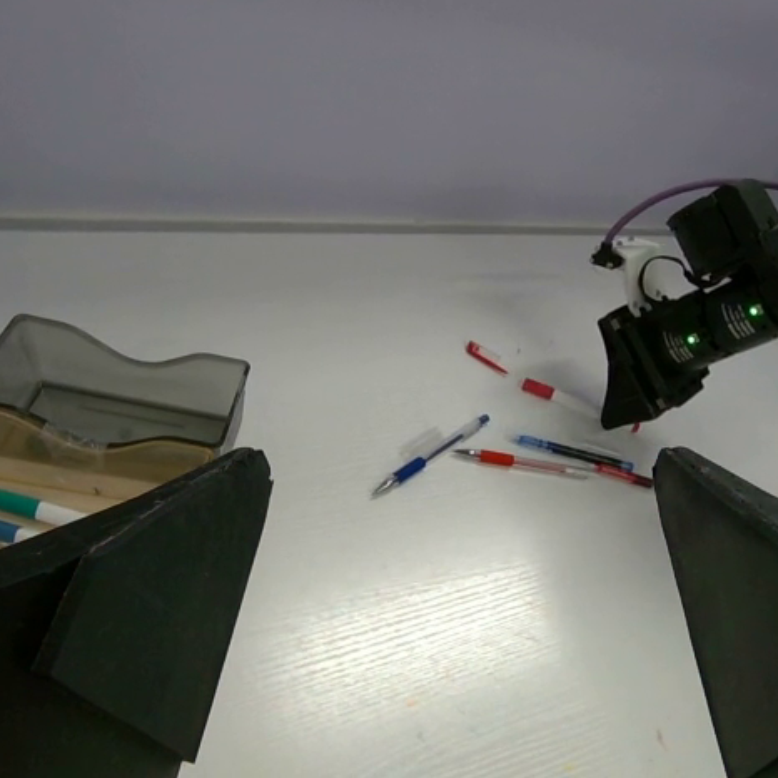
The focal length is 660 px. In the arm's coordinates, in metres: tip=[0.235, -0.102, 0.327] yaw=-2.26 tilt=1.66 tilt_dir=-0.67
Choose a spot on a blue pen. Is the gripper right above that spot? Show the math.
Blue pen: at (416, 466)
Going straight down, the gripper lands: below the image
Offset right in the image ~ 0.038 m
Offset up in the image ~ 0.231 m
Image right, in the arm's axes = (cos(yaw), sin(yaw)) = (cos(-2.26), sin(-2.26)) = (-0.636, -0.772)
Image up, in the arm's axes = (-sin(yaw), cos(yaw)) = (0.772, -0.636)
Move = offset right * image right + offset up * image up = 0.038 * (-0.636, -0.772) + 0.231 * (0.772, -0.636) = (0.154, -0.176) m
Goal = tip + move = (0.235, -0.102) + (0.154, -0.176) = (0.389, -0.278) m
Distance to move = sqrt(0.154**2 + (-0.176)**2) = 0.234 m
Lined up (within 0.02 m)? 0.234 >= 0.02, so no
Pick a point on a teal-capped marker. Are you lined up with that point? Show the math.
Teal-capped marker: at (10, 503)
Going straight down, the gripper lands: below the image
Offset right in the image ~ -0.221 m
Offset up in the image ~ 0.143 m
Image right, in the arm's axes = (cos(yaw), sin(yaw)) = (cos(-2.26), sin(-2.26)) = (-0.636, -0.772)
Image up, in the arm's axes = (-sin(yaw), cos(yaw)) = (0.772, -0.636)
Move = offset right * image right + offset up * image up = -0.221 * (-0.636, -0.772) + 0.143 * (0.772, -0.636) = (0.251, 0.080) m
Goal = tip + move = (0.235, -0.102) + (0.251, 0.080) = (0.486, -0.022) m
Distance to move = sqrt(0.251**2 + 0.080**2) = 0.263 m
Lined up (within 0.02 m)? 0.263 >= 0.02, so no
